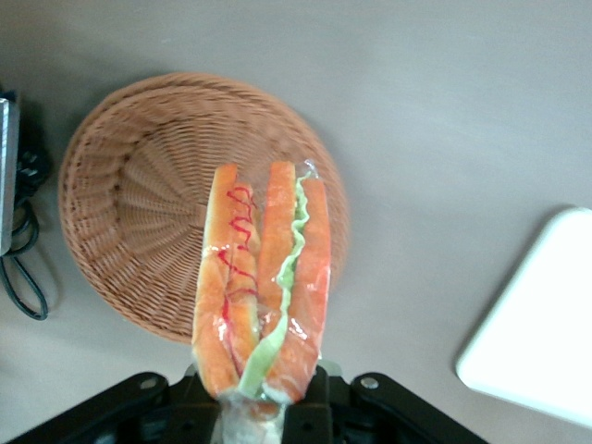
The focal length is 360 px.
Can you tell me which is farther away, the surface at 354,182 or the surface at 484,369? The surface at 484,369.
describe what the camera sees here A black gripper at the bottom edge holds clear-wrapped bread rolls with red and green fillings in front of a round brown wicker basket on a grey surface, with a white rounded-corner object on the right and a black cable on the left.
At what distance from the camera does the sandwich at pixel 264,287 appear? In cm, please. About 12.0 centimetres.
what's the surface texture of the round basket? woven wicker
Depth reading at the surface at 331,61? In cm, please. That's 35.4 centimetres.
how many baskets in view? There is one basket.
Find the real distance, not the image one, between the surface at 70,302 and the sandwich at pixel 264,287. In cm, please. They're about 45.3 centimetres apart.
